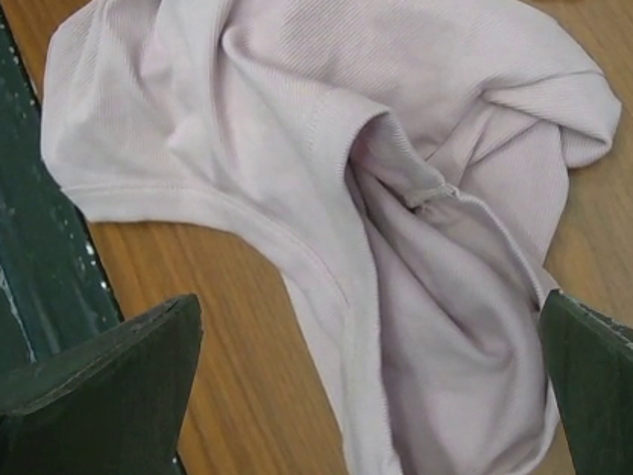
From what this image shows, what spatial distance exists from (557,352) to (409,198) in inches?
5.48

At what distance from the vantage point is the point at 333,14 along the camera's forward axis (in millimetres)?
266

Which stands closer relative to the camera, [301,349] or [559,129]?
[559,129]

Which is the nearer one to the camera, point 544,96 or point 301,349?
point 544,96

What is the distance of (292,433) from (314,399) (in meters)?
0.022

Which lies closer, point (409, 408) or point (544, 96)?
point (544, 96)

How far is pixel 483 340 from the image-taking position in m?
0.267

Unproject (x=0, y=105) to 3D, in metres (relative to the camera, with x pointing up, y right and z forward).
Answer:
(0.083, -0.197, 0.392)

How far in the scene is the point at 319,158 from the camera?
0.780 feet

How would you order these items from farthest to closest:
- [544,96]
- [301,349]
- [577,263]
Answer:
[301,349], [577,263], [544,96]

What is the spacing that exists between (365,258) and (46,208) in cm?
21.8

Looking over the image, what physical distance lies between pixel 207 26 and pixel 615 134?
19.2cm

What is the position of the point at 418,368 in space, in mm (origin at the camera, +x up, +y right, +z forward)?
(-61, 48, 278)

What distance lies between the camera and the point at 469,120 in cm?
26.0

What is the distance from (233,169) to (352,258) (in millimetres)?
75

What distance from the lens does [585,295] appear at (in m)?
0.264

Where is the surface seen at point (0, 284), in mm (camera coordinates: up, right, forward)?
(-29, -191, 381)

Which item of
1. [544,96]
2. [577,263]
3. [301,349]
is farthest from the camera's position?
[301,349]

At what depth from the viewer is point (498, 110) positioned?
10.05 inches

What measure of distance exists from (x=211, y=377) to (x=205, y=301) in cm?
4.1

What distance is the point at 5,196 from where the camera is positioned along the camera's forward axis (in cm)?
38.5

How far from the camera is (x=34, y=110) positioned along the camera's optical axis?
0.384 m

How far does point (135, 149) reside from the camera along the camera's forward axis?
32.4 centimetres
